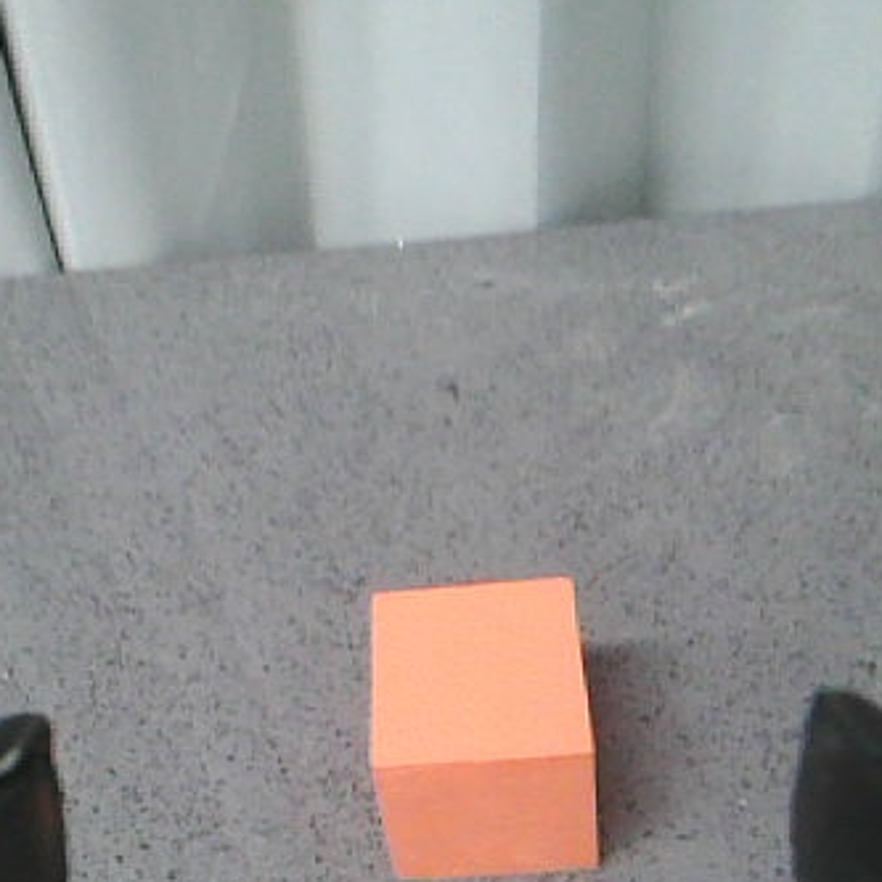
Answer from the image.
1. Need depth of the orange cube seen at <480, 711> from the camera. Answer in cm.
around 34.9 centimeters
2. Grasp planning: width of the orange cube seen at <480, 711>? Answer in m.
around 0.057 meters
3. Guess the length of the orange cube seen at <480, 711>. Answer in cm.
around 8.1 centimeters
